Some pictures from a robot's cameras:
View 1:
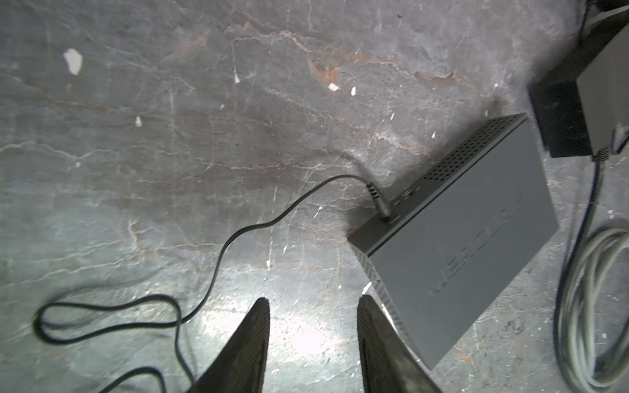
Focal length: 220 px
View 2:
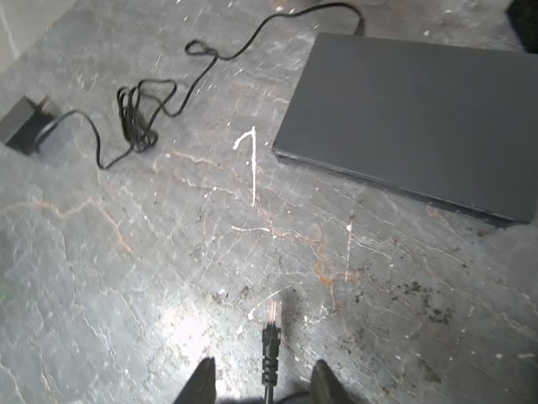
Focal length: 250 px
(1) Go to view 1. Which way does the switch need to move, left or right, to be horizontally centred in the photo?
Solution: left
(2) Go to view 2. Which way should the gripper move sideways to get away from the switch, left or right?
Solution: left
